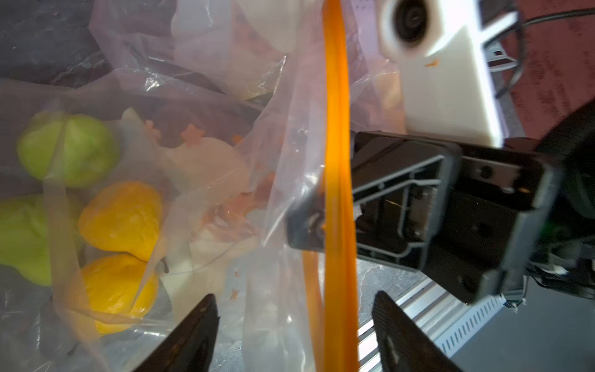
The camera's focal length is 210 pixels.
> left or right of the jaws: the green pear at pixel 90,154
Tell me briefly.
Left, that's it.
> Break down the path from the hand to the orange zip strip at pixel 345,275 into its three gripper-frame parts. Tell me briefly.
Travel 0.7 inches right, 1.1 inches up and 0.4 inches back.
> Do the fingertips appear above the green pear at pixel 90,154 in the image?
No.
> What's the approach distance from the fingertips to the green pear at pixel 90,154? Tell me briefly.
The green pear at pixel 90,154 is 6.1 inches ahead.
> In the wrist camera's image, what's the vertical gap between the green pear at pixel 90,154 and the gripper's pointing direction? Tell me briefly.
Offset is 0.5 inches up.
